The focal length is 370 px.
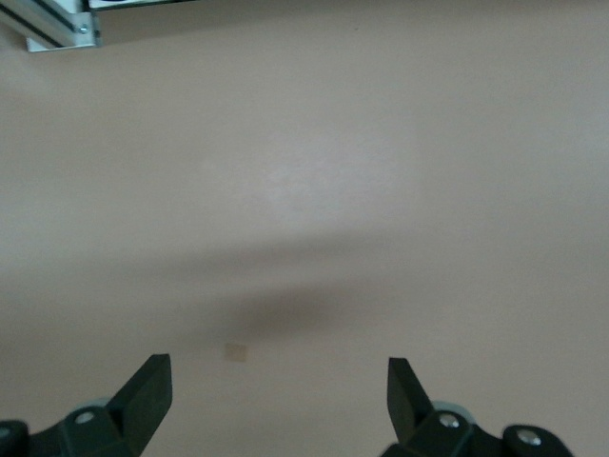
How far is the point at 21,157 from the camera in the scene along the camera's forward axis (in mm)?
478

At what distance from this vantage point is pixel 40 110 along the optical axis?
476 mm

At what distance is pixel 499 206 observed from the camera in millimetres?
491

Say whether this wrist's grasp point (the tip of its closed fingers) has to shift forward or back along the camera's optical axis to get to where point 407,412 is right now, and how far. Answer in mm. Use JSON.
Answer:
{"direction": "back", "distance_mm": 46}

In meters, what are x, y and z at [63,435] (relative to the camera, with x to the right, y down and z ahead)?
(-0.065, 0.055, 0.098)

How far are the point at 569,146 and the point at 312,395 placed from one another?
0.482 m

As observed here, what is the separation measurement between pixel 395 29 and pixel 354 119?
129 mm

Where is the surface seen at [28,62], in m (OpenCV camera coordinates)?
(-0.361, -0.217, 0.472)

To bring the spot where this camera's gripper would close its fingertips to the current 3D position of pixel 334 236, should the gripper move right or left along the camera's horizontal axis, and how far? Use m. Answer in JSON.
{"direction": "right", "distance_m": 0.047}

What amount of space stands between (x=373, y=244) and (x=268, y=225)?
0.141m

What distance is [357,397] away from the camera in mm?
498

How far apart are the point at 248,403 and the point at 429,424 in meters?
0.447

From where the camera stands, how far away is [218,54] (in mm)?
477

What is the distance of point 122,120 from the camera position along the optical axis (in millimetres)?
478

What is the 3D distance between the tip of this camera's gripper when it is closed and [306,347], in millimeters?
344

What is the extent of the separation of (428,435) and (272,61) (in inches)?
18.73

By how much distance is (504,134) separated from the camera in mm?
487

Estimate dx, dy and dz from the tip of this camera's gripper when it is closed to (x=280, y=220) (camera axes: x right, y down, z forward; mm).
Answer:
(-24, -72, 322)

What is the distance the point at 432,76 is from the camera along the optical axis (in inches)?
19.00

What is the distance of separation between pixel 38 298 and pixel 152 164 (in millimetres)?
236

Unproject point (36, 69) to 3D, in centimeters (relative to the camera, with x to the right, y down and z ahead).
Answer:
(-35.0, -20.9, 47.3)

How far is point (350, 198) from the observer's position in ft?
1.597
